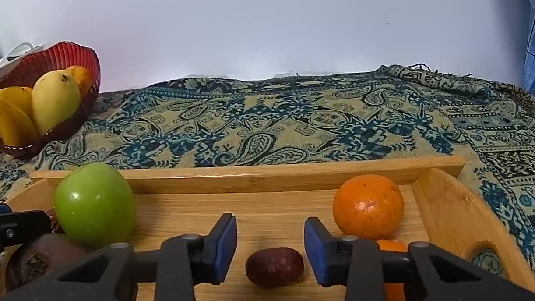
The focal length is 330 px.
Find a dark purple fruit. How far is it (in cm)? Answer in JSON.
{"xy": [271, 266], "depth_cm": 16.0}
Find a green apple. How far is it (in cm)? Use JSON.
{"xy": [94, 200], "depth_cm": 17.9}
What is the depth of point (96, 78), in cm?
42.5
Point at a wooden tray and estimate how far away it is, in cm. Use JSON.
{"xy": [271, 200], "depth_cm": 22.8}
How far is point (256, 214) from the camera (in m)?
0.219
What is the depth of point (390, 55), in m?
0.544
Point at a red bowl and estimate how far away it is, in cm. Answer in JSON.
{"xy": [65, 54], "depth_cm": 46.9}
